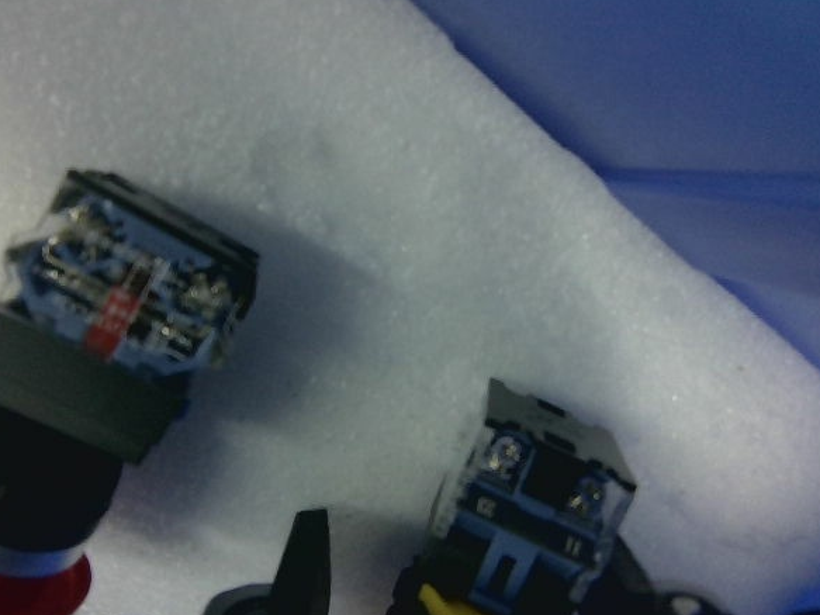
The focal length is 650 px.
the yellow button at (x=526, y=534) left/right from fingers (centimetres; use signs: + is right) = 1.3
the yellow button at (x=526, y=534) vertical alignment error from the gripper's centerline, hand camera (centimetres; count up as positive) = 1.9
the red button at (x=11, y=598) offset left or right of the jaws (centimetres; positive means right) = -8.0
